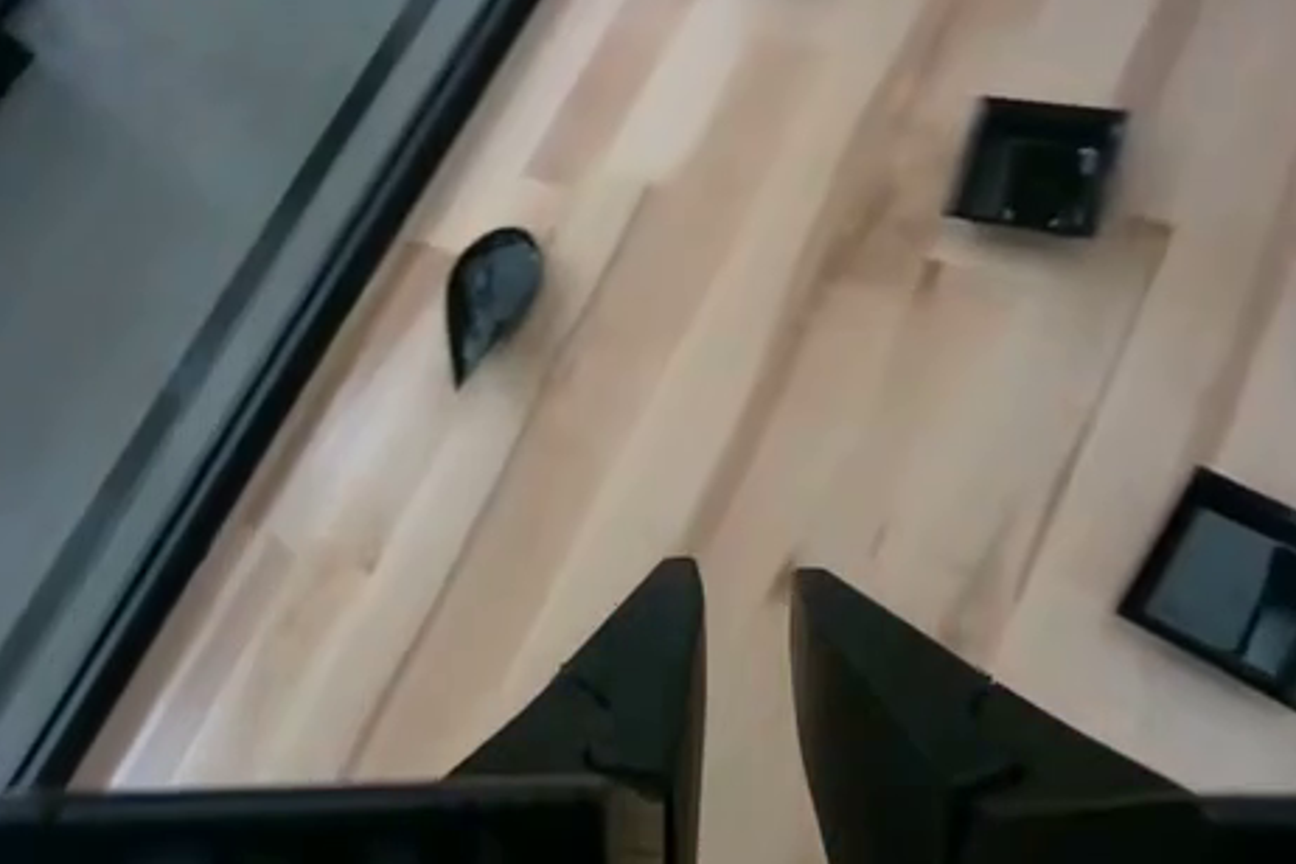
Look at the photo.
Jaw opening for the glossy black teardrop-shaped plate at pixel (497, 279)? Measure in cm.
Maybe 6.3 centimetres.
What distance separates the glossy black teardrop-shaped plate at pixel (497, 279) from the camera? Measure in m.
The camera is 0.450 metres from the glossy black teardrop-shaped plate at pixel (497, 279).
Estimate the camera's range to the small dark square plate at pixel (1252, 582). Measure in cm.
Around 30.6 centimetres.
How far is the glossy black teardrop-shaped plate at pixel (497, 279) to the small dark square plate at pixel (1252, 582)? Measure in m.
roughly 0.343 metres
